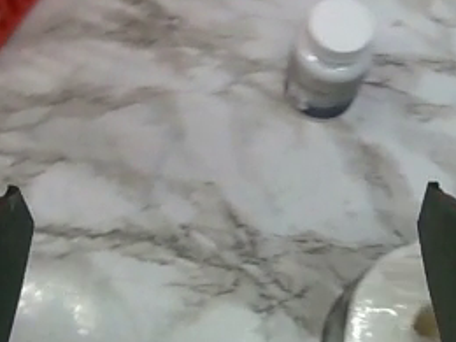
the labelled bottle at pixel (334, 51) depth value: 40.2 centimetres
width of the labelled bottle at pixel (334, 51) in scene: 4.7 centimetres
